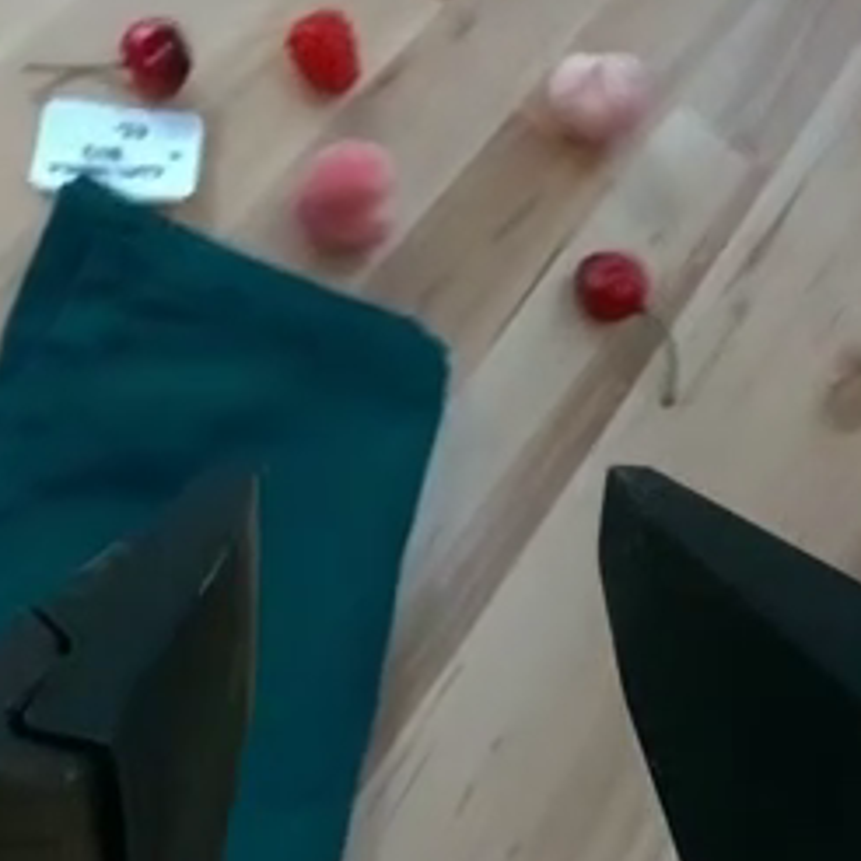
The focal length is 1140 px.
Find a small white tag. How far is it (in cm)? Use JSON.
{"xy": [124, 145], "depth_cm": 35.6}
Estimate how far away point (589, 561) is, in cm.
34.2
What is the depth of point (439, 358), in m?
0.34
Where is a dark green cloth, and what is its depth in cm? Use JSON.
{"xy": [187, 365], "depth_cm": 32.2}
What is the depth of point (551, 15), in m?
0.42
